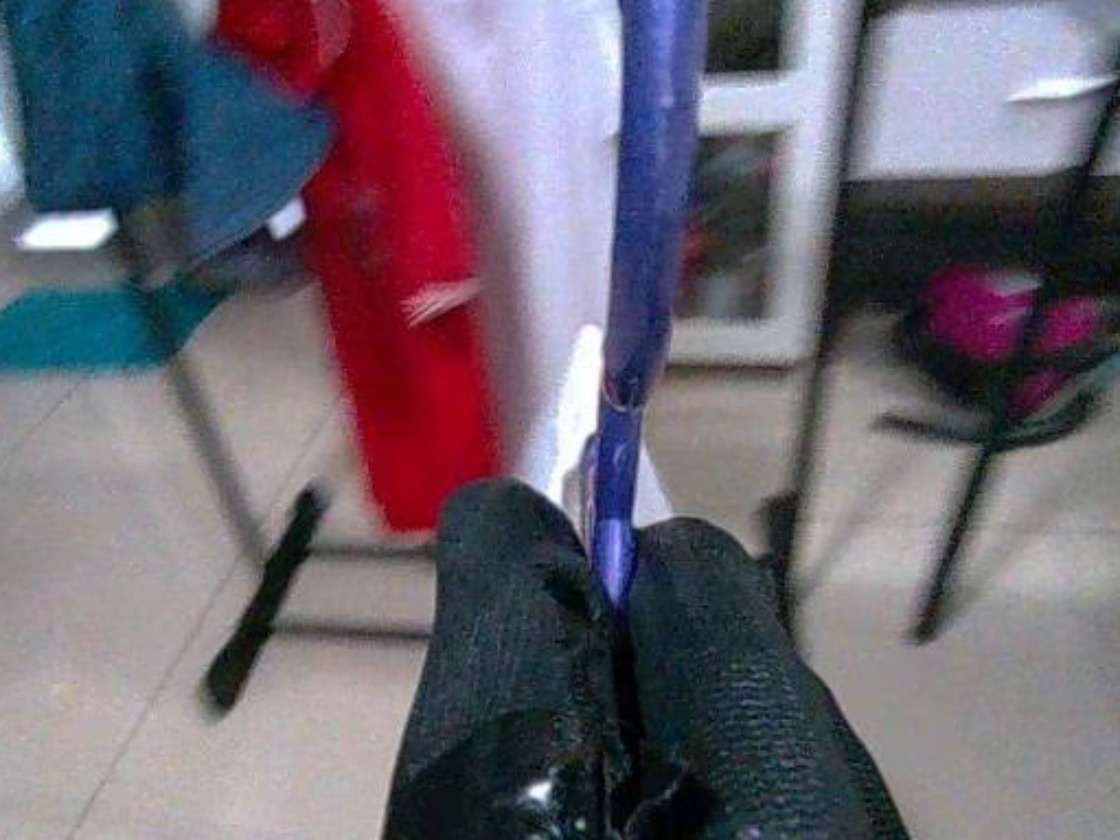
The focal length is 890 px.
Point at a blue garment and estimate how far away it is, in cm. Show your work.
Position in the image: (141, 112)
Endpoints: (3, 10), (257, 225)
Size in pixels = sqrt((257 - 3)^2 + (225 - 10)^2) = 333 px
Real size ≈ 26.2 cm
Depth = focal length * real size / size in pixels = 890 * 26.2 / 333 = 70.0 cm
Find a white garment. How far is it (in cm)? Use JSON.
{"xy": [516, 25], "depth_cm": 65.2}
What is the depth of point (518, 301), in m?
0.790
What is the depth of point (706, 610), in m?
0.071
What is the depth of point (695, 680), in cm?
6.4
